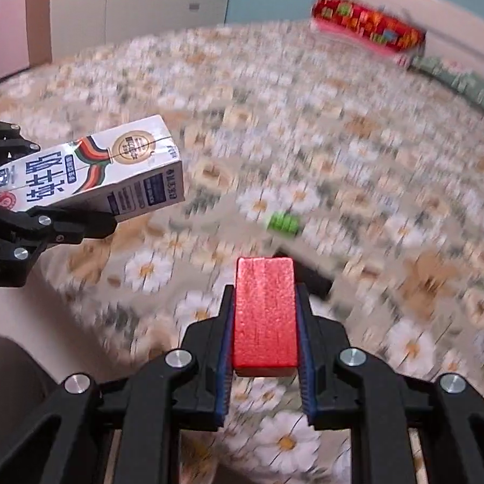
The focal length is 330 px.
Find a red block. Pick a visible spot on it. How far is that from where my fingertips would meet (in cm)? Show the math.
Where the fingertips would meet: at (266, 307), depth ≈ 12.9 cm
Red block: at (265, 301), depth ≈ 10.4 cm
Ahead = object depth − fingertip depth = 10.4 − 12.9 = -2.5 cm
Right of the fingertips ≈ 0.0 cm
Down from the fingertips ≈ -0.9 cm
Straight-line distance = √(ahead² + right² + down²) = √((-2.5)² + 0.0² + (-0.9)²) = 2.7 cm
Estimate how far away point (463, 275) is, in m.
0.496
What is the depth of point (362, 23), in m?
1.513
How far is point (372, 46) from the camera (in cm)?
155.2
